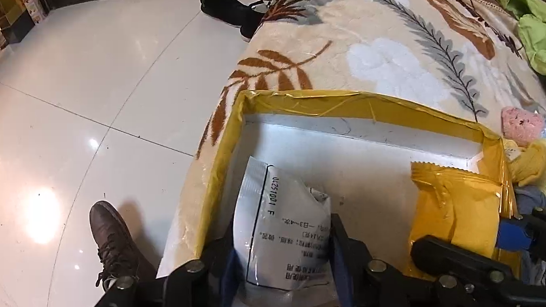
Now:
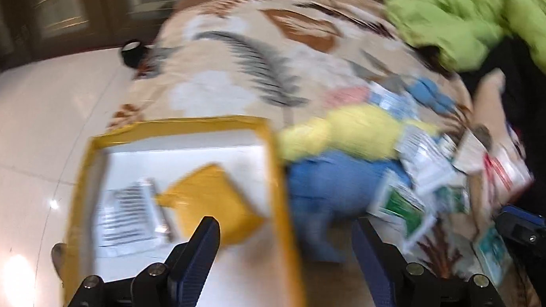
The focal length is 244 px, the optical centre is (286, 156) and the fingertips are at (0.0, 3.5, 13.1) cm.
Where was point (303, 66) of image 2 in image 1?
[476, 68]
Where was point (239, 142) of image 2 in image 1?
[454, 152]
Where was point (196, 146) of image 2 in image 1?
[408, 144]
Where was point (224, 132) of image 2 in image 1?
[445, 137]
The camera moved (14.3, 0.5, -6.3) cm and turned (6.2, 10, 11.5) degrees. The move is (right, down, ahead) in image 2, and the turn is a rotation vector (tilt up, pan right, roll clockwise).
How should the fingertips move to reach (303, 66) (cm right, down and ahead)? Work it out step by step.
Same point in image 1: (476, 68)
Lens distortion: too large to triangulate
Depth by eye ~ 32.7 cm
Right of the camera ~ 2.5 cm
Down from the camera ~ -12.8 cm
Offset = (right, down, depth) - fingertips = (2.5, -12.8, 32.7) - (0.0, 3.5, 13.1) = (2.5, -16.3, 19.6) cm
Between the fingers? no
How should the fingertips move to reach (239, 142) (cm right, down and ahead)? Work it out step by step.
Same point in image 1: (454, 152)
Lens distortion: too large to triangulate
Depth by eye ~ 23.3 cm
Right of the camera = (x - centre x) * depth / focal length = (239 - 286) * 23.3 / 244 = -4.5 cm
Down from the camera = (y - centre y) * depth / focal length = (142 - 156) * 23.3 / 244 = -1.3 cm
Offset = (right, down, depth) - fingertips = (-4.5, -1.3, 23.3) - (0.0, 3.5, 13.1) = (-4.5, -4.8, 10.2) cm
Between the fingers? no
